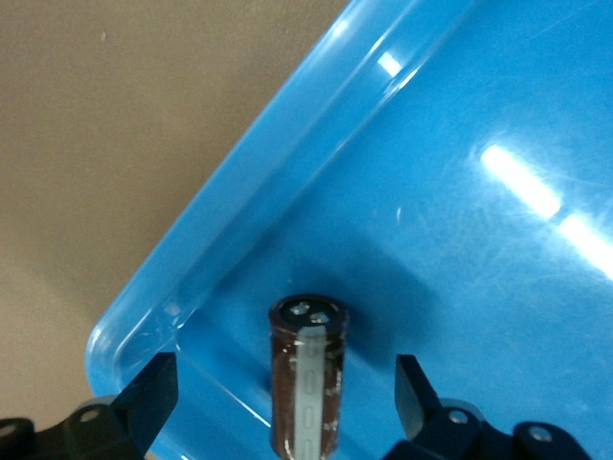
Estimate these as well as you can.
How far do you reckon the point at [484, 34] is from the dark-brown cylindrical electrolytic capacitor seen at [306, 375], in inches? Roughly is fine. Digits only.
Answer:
5
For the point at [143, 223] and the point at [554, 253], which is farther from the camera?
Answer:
point at [143, 223]
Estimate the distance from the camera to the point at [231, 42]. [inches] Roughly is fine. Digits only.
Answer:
5
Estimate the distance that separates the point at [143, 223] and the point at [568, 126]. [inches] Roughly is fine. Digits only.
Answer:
6
